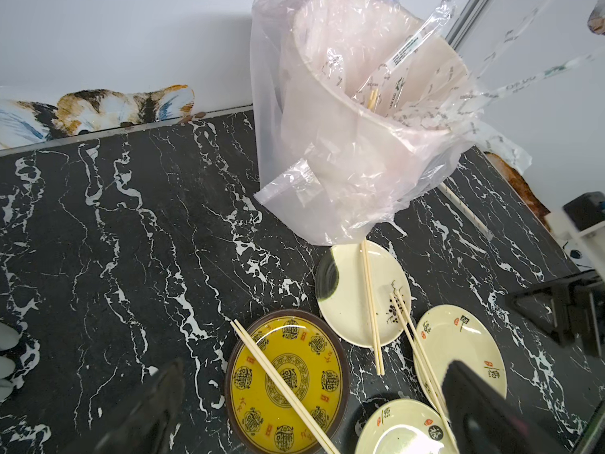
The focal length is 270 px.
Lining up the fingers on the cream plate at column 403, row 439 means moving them 108 millimeters to the right and 284 millimeters down.
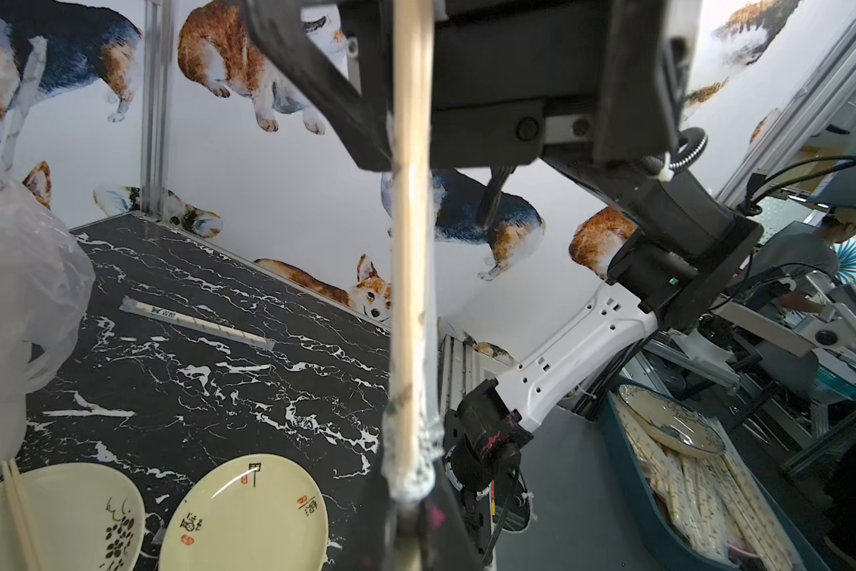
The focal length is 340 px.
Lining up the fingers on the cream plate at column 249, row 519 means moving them 164 millimeters to the left and 292 millimeters down.
